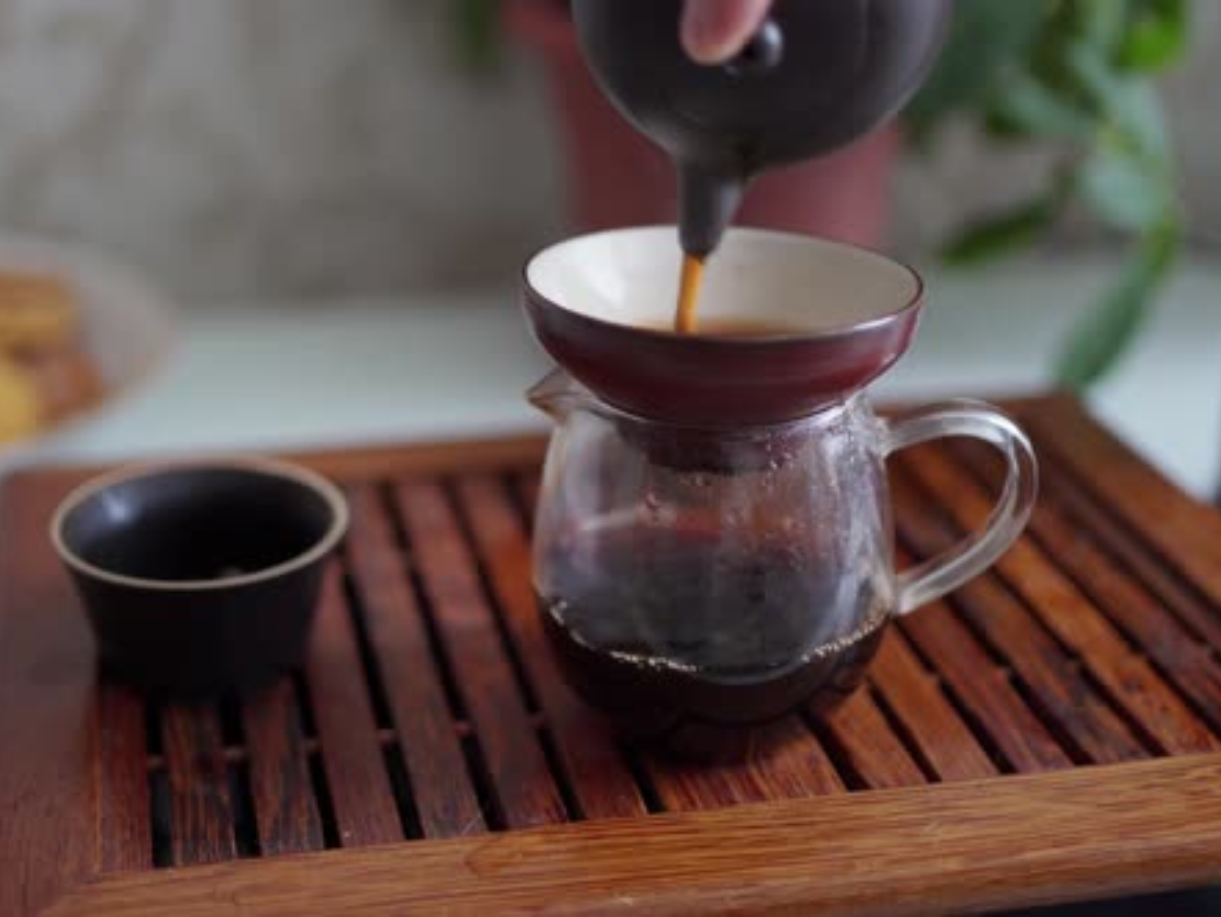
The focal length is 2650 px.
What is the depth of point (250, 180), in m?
0.921
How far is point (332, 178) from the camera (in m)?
0.924
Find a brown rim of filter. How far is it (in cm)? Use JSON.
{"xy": [725, 338], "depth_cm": 50.9}
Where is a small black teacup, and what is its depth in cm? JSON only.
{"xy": [200, 570], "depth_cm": 61.3}
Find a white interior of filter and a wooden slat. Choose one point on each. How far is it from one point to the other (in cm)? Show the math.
White interior of filter: at (727, 280), depth ≈ 58.3 cm
Wooden slat: at (410, 672), depth ≈ 59.8 cm
Offset in the image plane ≈ 11.2 cm
Depth offset = 59.8 − 58.3 = 1.5 cm
Distance = √(offset in the image plane² + depth offset²) = √(11.2² + 1.5²) = 11.3 cm
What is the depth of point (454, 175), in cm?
92.9
